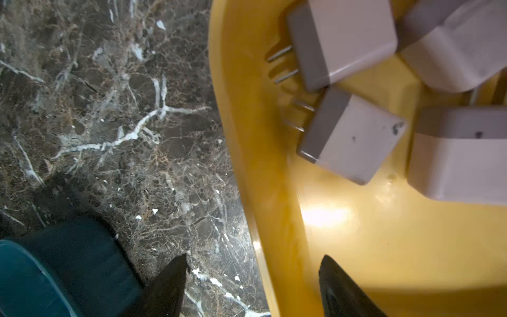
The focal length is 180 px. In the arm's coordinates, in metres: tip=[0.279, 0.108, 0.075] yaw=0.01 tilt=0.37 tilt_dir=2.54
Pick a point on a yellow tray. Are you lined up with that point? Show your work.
Yellow tray: pixel (421, 251)
Spot straight below the gripper: (273, 205)
Error right in the picture ≈ 0.108 m
Error up in the picture ≈ -0.018 m
Picture right, in the arm's axes = (cos(yaw), sin(yaw)) = (cos(0.01), sin(0.01)) = (1.000, 0.010)
Picture up, in the arm's axes = (-sin(yaw), cos(yaw)) = (-0.010, 1.000)
Move = error right * picture right + error up * picture up = 0.108 * (1.000, 0.010) + (-0.018) * (-0.010, 1.000) = (0.108, -0.017) m
Goal = tip + move = (0.279, 0.108) + (0.108, -0.017) = (0.387, 0.091) m
Length of the move = sqrt(0.108^2 + (-0.017)^2) = 0.109 m
Lined up (within 0.02 m)? 0.109 >= 0.02, so no
